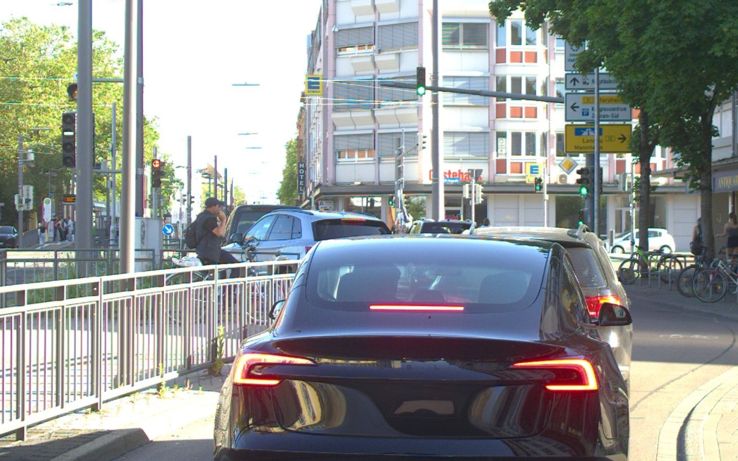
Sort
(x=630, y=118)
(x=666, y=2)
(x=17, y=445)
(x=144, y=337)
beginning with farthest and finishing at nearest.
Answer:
(x=630, y=118), (x=666, y=2), (x=144, y=337), (x=17, y=445)

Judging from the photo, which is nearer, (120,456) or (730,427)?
(120,456)

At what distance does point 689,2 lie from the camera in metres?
27.6

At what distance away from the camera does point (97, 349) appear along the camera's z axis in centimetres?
1152

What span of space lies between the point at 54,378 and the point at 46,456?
748mm

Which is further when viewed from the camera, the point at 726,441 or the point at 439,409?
the point at 726,441

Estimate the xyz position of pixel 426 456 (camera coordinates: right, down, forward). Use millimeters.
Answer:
(233, 913, 6836)

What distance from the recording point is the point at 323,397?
6.91m

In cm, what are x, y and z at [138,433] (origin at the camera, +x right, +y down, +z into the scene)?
(-151, 132, 1099)

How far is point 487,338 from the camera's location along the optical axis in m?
6.84

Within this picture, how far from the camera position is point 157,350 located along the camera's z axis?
1265cm

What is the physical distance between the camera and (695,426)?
1264 cm

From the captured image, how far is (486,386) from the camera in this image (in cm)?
679

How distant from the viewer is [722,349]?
19.7 m

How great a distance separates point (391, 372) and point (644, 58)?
947 inches

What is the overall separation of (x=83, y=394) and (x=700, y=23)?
1870 cm

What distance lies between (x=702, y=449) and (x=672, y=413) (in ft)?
7.09

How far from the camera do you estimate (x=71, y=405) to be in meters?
10.9

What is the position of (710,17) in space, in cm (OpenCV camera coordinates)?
(560, -346, 2773)

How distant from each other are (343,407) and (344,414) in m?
0.03

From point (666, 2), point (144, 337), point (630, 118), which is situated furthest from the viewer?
point (630, 118)

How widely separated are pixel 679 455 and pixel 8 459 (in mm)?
4409

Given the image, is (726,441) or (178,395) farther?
(178,395)
